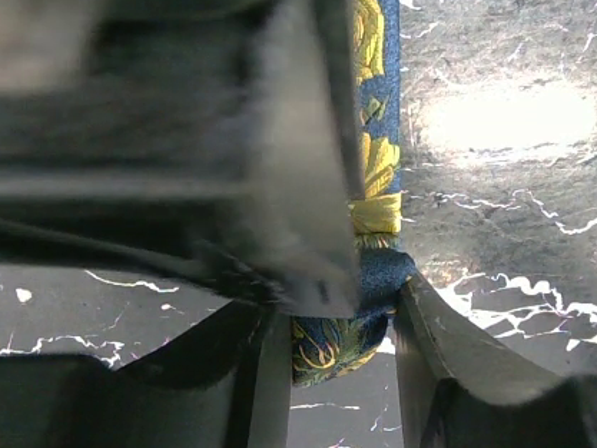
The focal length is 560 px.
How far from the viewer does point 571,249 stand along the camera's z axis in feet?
0.518

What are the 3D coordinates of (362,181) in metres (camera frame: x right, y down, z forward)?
(0.013, -0.008, 0.108)

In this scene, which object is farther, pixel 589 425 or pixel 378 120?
pixel 378 120

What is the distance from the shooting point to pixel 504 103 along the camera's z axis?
138 millimetres

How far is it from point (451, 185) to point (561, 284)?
0.050m

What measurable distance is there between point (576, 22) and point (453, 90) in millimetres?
34

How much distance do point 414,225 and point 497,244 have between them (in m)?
0.026

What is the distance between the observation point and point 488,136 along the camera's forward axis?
0.466 ft

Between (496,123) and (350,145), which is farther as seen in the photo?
(496,123)

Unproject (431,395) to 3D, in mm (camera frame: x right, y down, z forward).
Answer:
(22, 28, 92)

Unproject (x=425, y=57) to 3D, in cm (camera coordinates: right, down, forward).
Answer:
(3.1, -4.1, 13.3)

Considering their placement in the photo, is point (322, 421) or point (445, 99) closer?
point (445, 99)

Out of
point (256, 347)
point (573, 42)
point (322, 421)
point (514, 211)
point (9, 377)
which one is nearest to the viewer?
point (9, 377)

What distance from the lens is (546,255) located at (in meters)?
0.159

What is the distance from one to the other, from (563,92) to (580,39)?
0.045ft

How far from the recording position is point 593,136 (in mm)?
141

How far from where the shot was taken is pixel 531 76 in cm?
13.4

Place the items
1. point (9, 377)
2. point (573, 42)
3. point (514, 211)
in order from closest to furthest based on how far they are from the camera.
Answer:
point (9, 377) → point (573, 42) → point (514, 211)

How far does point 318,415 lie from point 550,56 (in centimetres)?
13.3

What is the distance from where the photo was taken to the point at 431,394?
9.2 cm

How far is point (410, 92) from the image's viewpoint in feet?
0.451

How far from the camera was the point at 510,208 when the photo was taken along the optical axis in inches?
5.98

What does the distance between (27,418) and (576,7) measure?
5.46 inches
